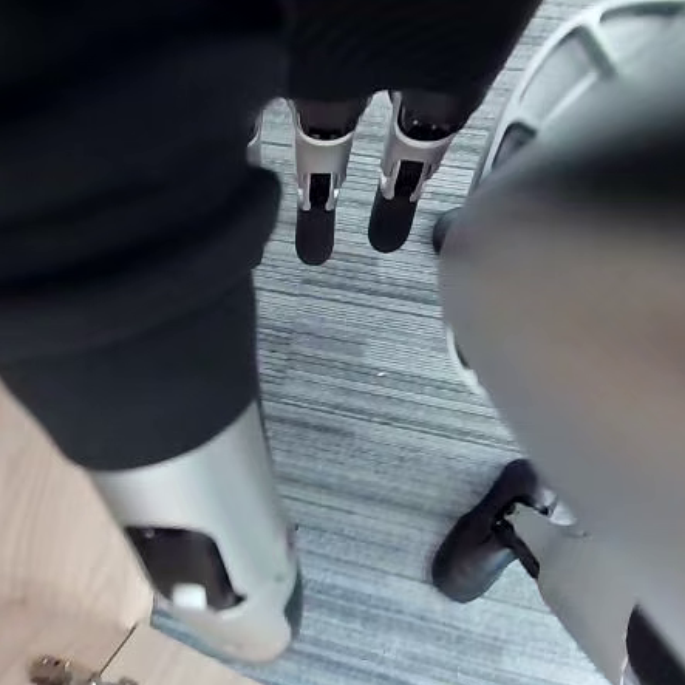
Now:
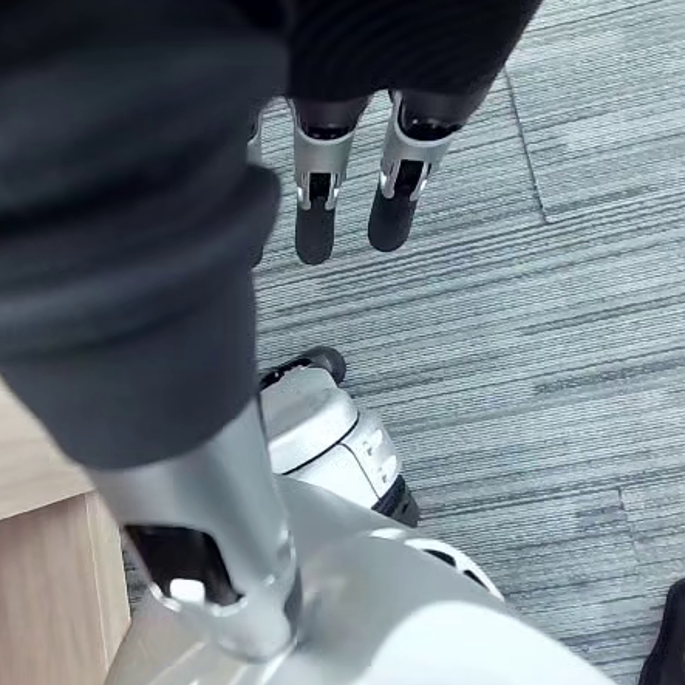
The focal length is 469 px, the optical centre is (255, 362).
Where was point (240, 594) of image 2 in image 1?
on the gripper
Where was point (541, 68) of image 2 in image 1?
out of view
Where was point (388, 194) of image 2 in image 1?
on the gripper
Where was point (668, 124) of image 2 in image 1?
out of view
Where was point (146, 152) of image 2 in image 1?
on the gripper
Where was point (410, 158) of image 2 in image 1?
on the gripper
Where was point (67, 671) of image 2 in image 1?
hidden
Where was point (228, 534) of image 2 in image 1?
on the gripper
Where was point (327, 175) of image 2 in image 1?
on the gripper
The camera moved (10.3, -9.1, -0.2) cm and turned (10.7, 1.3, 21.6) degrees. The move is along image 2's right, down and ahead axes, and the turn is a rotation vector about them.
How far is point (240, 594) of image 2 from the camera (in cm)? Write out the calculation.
Same point in image 1: it moves with the camera, so can't triangulate
Depth by eye ≈ 7.7 cm
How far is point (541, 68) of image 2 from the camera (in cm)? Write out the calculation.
Same point in image 1: out of view, so can't triangulate
Depth by eye ≈ 57.1 cm
